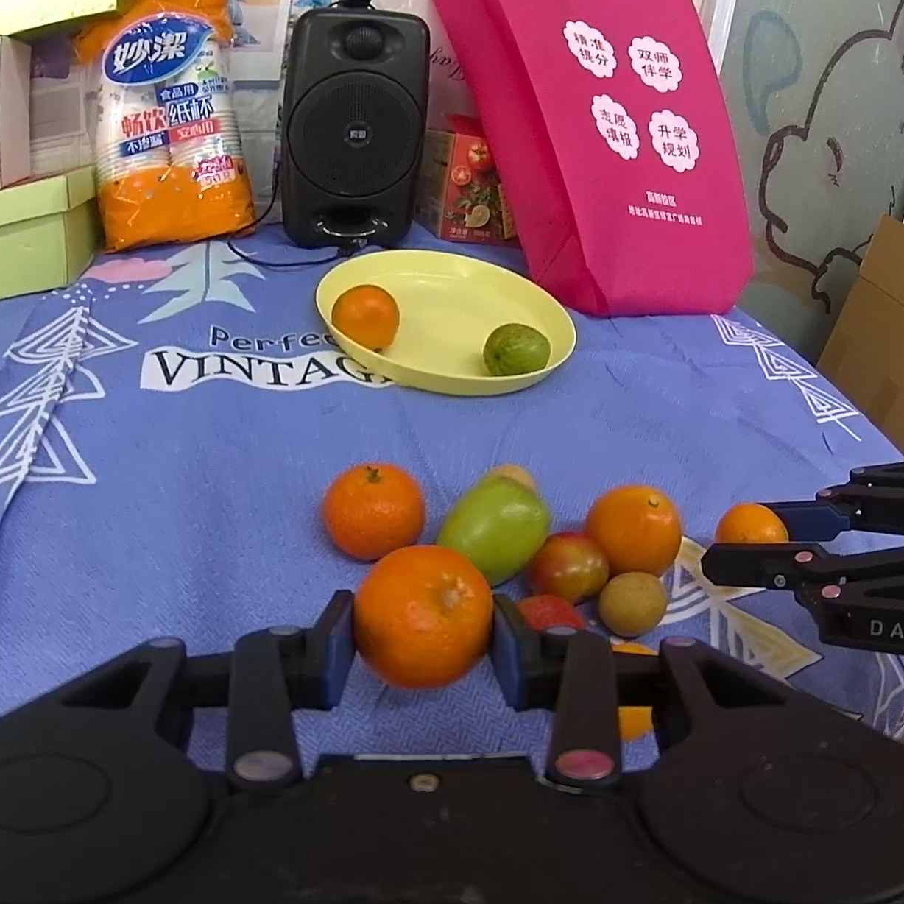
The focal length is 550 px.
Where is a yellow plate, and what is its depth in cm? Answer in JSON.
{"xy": [446, 389], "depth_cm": 31.4}
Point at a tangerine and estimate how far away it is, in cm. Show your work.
Position in the image: (374, 511)
Endpoints: (324, 531), (421, 488)
Size in pixels = sqrt((421 - 324)**2 + (531 - 488)**2) = 106 px
Actual size ~ 4.2 cm
Depth = focal length * actual size / size in pixels = 550 * 4.2 / 106 = 21.8 cm
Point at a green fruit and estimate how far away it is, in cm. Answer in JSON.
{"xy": [516, 350], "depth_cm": 32.0}
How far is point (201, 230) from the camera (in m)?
0.43
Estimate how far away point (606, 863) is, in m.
0.04
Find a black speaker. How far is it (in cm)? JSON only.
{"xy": [355, 127], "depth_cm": 39.8}
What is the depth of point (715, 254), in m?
0.49
